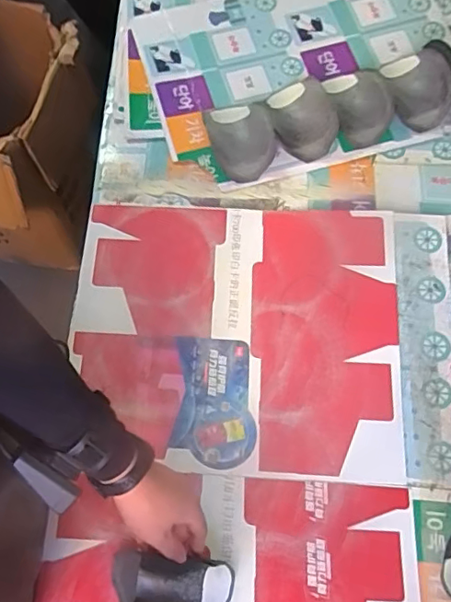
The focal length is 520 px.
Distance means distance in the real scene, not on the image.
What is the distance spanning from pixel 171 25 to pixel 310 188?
1.352ft

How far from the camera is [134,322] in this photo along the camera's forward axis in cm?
74.9

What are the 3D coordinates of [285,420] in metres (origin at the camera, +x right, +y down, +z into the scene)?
(0.081, 0.163, 0.713)

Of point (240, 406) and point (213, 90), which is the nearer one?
point (240, 406)

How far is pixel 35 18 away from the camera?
124.9 centimetres

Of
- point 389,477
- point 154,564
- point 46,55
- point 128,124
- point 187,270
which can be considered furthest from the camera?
point 46,55

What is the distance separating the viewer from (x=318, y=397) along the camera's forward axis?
28.59 inches

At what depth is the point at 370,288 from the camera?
2.571ft

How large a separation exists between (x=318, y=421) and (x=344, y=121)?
1.617 ft

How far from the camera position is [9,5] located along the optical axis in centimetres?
124.6

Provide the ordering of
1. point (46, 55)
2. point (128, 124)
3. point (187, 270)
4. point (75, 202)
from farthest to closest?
point (75, 202) > point (46, 55) > point (128, 124) > point (187, 270)

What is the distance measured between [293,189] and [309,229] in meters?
0.08

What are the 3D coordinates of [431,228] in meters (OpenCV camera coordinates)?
(0.311, -0.109, 0.821)

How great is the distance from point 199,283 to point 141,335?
0.12m

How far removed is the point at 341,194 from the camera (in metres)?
0.85

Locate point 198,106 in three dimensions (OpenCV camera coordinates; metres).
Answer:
(-0.048, -0.333, 0.910)

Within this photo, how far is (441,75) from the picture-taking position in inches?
35.49

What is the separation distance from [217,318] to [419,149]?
450 millimetres

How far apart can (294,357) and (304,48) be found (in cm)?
57.9

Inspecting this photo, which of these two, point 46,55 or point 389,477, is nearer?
point 389,477

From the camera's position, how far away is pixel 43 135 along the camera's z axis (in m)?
1.38

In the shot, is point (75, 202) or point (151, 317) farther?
point (75, 202)

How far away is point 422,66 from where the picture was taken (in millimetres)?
914
